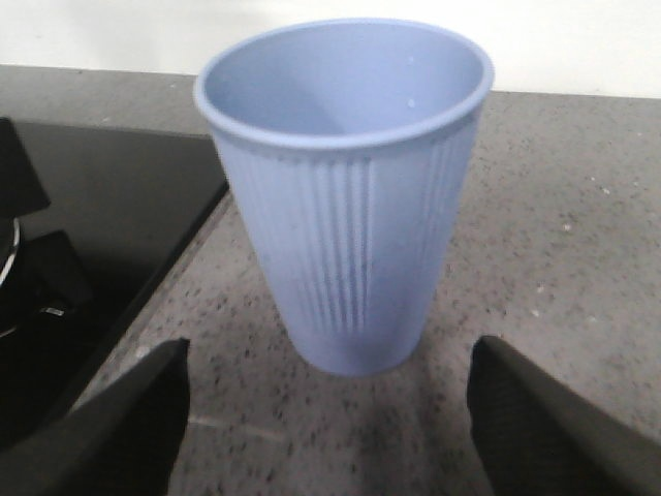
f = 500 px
Need the closer of the point at (135,24) and the point at (129,469) to the camera. The point at (129,469).
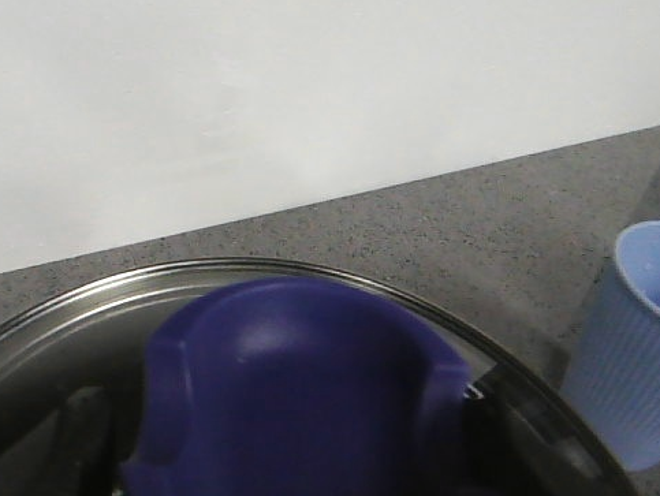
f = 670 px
Need the closer of the point at (365,268) and the point at (645,226) to the camera. The point at (645,226).
